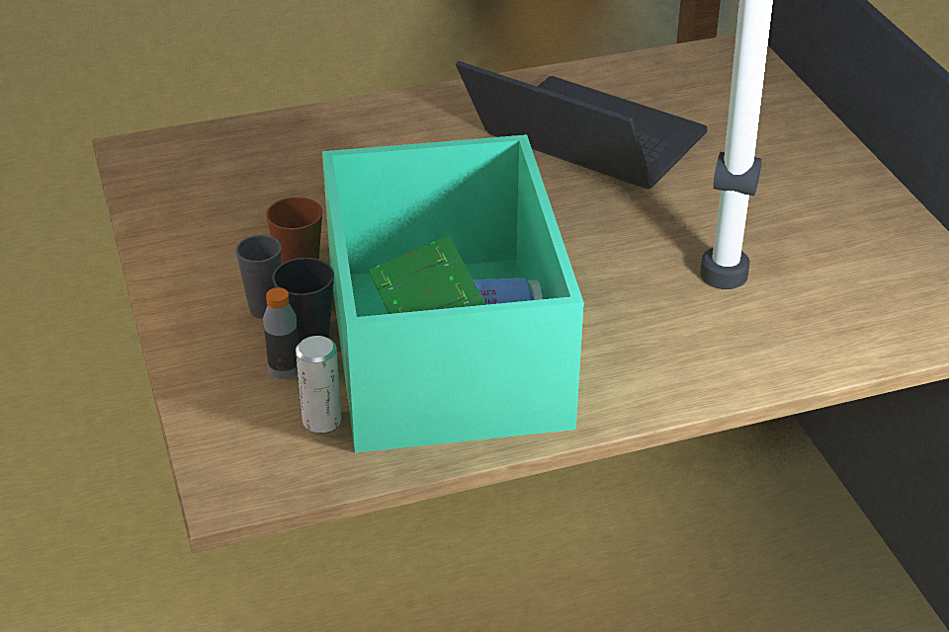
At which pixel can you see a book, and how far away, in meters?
(426,279), 2.056 meters

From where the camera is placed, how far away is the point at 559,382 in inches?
78.78

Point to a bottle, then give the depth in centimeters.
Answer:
(281, 335), 208.8 centimeters

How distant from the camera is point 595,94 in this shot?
272.3cm

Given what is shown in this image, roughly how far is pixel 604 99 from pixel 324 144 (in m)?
0.507

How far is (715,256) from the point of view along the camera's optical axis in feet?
7.513

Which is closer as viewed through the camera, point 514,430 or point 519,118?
point 514,430

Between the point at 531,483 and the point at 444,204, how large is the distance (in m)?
0.850

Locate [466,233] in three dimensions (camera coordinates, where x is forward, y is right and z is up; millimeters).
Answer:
(2307, -13, 125)

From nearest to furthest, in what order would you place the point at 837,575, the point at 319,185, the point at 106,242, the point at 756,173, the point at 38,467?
the point at 756,173, the point at 319,185, the point at 837,575, the point at 38,467, the point at 106,242

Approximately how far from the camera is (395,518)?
2871mm

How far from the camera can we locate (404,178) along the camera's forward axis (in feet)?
7.306

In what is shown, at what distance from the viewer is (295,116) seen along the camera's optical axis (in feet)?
8.810

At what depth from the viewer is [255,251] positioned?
2.226 metres

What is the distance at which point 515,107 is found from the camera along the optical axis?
249.2 centimetres

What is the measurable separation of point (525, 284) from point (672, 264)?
36.4cm

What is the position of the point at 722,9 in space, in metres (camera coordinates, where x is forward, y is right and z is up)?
(4.460, 0.726, 0.900)

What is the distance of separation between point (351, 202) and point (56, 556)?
1.011 meters

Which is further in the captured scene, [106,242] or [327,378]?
[106,242]
